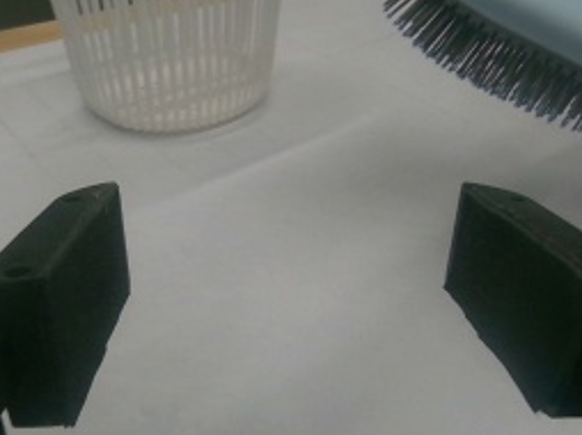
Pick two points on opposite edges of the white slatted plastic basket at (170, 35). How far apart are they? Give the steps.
Actual span ≈ 11.9 cm
Opposite edges: (69, 53), (273, 53)
Span in pixels = 273 − 69 = 204 px
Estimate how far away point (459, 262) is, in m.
0.106
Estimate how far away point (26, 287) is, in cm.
7.2
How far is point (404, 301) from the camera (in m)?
0.213
